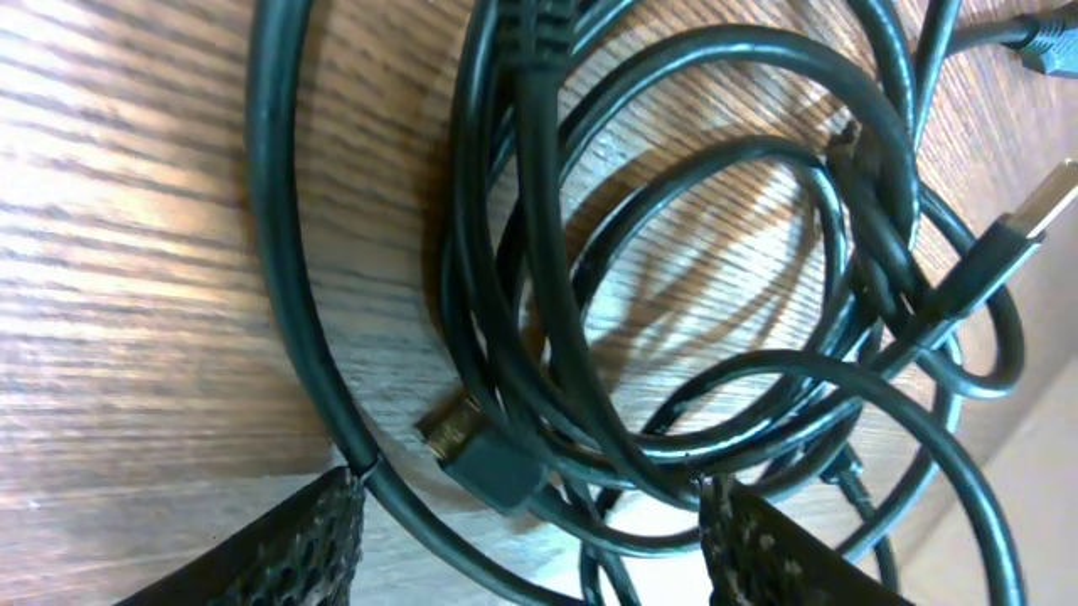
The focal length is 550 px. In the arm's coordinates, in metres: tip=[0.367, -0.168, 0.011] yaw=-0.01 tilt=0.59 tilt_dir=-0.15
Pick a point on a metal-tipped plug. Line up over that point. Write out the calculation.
Metal-tipped plug: at (477, 453)
Where the gripper would land: (491, 444)
Offset right in the image: about -0.003 m
Offset up in the image: about -0.002 m
Image right, in the arm's axes = (cos(yaw), sin(yaw)) = (cos(-0.01), sin(-0.01)) = (1.000, -0.010)
Image up, in the arm's axes = (-sin(yaw), cos(yaw)) = (0.010, 1.000)
Move = offset right * image right + offset up * image up = -0.003 * (1.000, -0.010) + (-0.002) * (0.010, 1.000) = (-0.003, -0.002) m
Target = tip + move = (0.367, -0.168) + (-0.003, -0.002) = (0.364, -0.170) m
Length of the move = sqrt((-0.003)^2 + (-0.002)^2) = 0.004 m
Lined up before moving (within 0.02 m)? 0.004 < 0.02, so yes
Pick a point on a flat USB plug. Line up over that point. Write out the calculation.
Flat USB plug: at (1016, 249)
Where the gripper would land: (491, 444)
Offset right in the image: about 0.092 m
Offset up in the image: about 0.035 m
Image right, in the arm's axes = (cos(yaw), sin(yaw)) = (cos(-0.01), sin(-0.01)) = (1.000, -0.010)
Image up, in the arm's axes = (-sin(yaw), cos(yaw)) = (0.010, 1.000)
Move = offset right * image right + offset up * image up = 0.092 * (1.000, -0.010) + 0.035 * (0.010, 1.000) = (0.092, 0.034) m
Target = tip + move = (0.367, -0.168) + (0.092, 0.034) = (0.459, -0.134) m
Length of the move = sqrt(0.092^2 + 0.034^2) = 0.098 m
Lined up before moving (within 0.02 m)? 0.098 >= 0.02, so no
